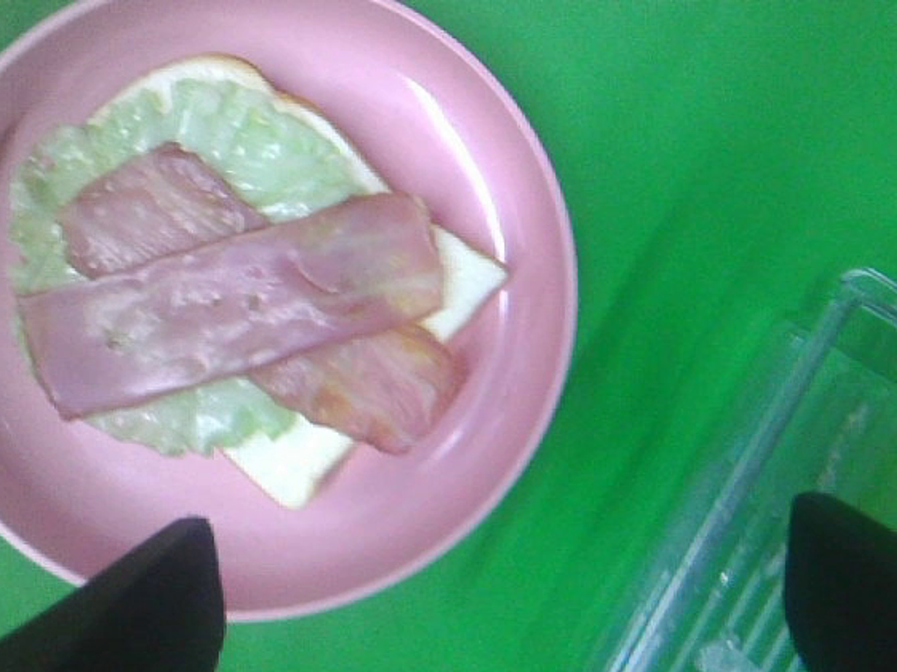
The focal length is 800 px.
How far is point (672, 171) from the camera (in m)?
0.304
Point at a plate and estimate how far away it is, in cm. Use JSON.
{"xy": [74, 495], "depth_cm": 26.2}
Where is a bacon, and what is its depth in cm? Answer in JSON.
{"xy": [221, 310], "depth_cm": 25.2}
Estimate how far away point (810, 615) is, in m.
0.113
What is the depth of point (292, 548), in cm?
27.7
